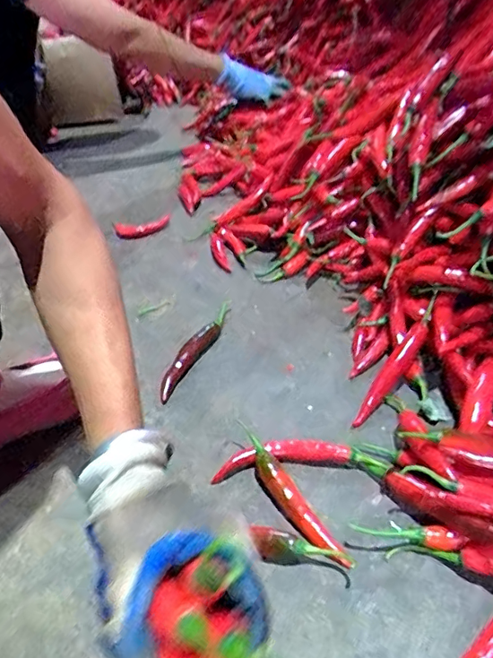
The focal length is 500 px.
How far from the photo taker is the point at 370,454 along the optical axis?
1.451 ft

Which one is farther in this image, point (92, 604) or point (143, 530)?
point (92, 604)

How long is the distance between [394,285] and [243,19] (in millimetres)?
1152

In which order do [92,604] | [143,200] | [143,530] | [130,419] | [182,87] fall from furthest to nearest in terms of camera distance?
[182,87] → [143,200] → [92,604] → [130,419] → [143,530]

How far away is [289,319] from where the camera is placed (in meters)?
0.61

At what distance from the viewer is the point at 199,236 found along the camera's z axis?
798 millimetres

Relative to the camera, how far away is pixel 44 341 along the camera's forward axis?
0.61 meters

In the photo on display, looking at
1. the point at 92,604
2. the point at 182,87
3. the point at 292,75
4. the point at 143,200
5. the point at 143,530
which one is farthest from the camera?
the point at 182,87

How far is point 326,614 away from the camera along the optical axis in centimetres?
35.0

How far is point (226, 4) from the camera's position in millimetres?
1442

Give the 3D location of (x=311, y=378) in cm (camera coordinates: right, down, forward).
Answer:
(6.8, 5.2, 53.0)

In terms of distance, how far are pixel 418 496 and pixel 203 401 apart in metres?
0.23

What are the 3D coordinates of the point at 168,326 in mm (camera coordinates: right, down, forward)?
(-97, -3, 625)

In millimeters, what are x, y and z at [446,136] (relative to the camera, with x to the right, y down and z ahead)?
(219, -210, 551)

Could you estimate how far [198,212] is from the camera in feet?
2.90

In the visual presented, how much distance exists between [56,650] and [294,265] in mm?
498

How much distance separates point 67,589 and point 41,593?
20mm

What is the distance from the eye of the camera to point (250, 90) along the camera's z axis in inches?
41.53

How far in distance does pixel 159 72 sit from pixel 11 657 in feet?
5.13

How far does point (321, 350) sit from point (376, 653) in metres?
0.30

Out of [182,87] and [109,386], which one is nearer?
[109,386]

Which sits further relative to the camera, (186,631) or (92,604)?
(92,604)

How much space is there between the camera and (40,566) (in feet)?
1.32
